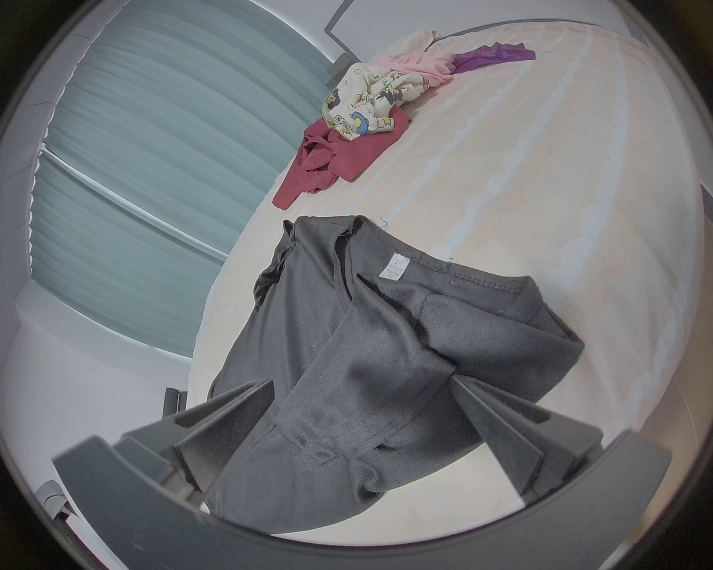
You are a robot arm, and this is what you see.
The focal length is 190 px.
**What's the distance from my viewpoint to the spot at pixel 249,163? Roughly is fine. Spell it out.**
One thousand one hundred eighty-eight millimetres

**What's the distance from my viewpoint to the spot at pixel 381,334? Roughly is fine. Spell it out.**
One hundred thirty millimetres

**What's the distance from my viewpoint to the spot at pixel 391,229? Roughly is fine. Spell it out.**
One hundred eighty-one millimetres

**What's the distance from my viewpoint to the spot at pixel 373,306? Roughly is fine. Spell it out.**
One hundred forty-three millimetres

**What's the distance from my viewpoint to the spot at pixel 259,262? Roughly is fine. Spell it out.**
Four hundred sixty-nine millimetres

